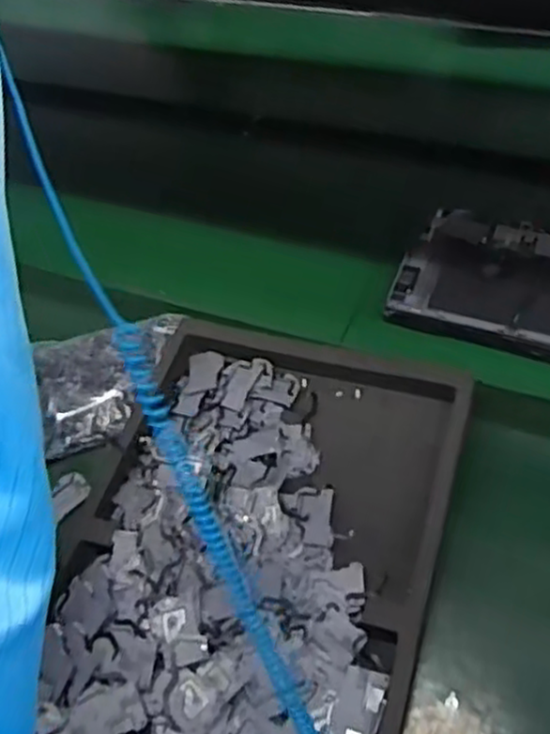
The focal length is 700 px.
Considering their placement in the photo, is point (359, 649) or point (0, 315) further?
point (359, 649)

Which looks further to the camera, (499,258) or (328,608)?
(499,258)

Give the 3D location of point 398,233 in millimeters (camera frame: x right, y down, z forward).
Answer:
(142, -153, 782)

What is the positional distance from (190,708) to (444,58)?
0.96 meters

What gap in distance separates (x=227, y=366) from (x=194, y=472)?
11.6 centimetres

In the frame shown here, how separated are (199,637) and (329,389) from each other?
0.24 meters

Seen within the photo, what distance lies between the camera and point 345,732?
0.48 m

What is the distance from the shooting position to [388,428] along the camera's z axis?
61.0 cm

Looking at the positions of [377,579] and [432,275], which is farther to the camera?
[432,275]

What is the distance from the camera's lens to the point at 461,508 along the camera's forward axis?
1.899ft

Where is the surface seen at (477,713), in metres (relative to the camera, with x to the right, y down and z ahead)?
(0.142, 0.239, 0.497)

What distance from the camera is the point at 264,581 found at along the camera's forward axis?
543mm

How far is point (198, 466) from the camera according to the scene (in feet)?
1.99

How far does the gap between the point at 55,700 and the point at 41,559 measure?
1.141 ft

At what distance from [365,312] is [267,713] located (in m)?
0.39

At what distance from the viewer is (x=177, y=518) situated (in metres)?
0.58

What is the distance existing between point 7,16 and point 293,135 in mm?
794

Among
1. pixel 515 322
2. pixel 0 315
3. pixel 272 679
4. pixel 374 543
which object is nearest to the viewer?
pixel 0 315

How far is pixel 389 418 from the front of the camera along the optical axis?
0.62 metres

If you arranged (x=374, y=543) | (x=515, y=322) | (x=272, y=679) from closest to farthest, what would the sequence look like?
1. (x=272, y=679)
2. (x=374, y=543)
3. (x=515, y=322)

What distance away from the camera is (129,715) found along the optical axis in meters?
0.50

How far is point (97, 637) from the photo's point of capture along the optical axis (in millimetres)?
535

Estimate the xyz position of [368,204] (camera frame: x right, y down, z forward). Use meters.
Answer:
(0.112, -0.194, 0.815)
